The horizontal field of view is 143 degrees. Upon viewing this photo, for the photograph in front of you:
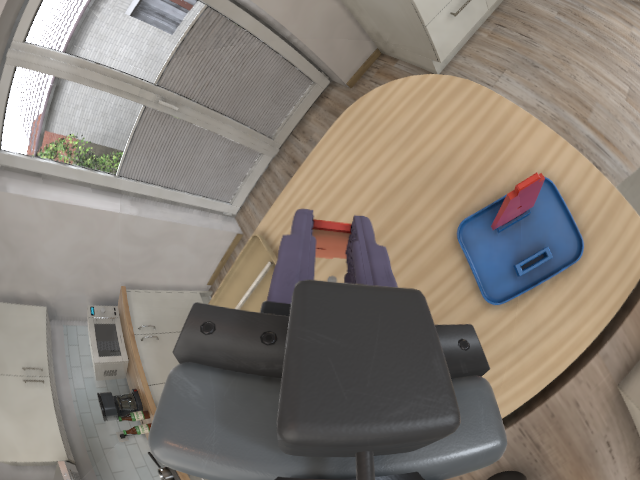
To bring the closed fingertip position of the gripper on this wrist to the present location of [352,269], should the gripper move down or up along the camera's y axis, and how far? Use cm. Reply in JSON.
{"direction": "down", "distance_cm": 2.1}

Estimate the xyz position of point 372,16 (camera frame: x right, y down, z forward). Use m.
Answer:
(0.298, -1.268, 1.042)

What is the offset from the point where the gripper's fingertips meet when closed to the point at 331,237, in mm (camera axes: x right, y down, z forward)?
(1, 4, 11)

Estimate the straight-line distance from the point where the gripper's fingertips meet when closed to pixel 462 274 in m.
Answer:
0.262

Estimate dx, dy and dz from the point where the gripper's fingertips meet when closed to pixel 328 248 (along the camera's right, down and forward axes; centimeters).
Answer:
(0.1, 1.3, 6.4)

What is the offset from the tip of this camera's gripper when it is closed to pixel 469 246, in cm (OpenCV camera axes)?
(20.4, 1.4, 16.0)

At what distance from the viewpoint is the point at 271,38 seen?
119.5 cm

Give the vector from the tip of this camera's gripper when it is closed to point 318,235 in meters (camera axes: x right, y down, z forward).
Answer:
(-0.007, 0.002, 0.009)

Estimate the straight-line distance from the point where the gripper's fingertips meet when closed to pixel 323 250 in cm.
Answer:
8.2

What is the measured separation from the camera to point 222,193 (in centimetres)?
189.4

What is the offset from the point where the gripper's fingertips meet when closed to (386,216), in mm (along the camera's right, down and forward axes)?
(102, -33, 247)

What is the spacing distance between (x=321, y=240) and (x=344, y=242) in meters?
0.017

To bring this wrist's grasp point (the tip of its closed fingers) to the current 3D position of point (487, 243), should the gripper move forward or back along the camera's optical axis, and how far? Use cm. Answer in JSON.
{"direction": "forward", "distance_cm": 14.5}

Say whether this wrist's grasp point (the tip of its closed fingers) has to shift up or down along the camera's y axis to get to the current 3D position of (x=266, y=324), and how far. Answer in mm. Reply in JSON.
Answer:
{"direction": "down", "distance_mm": 29}

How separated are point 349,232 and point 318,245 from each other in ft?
0.210

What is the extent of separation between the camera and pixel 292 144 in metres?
1.865

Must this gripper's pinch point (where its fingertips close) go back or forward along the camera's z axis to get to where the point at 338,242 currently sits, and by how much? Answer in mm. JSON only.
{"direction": "forward", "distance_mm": 28}

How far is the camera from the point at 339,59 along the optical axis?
1.379 metres

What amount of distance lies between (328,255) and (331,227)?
0.128 meters

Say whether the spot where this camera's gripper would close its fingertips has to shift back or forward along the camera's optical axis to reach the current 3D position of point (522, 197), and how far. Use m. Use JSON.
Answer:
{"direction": "forward", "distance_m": 0.024}
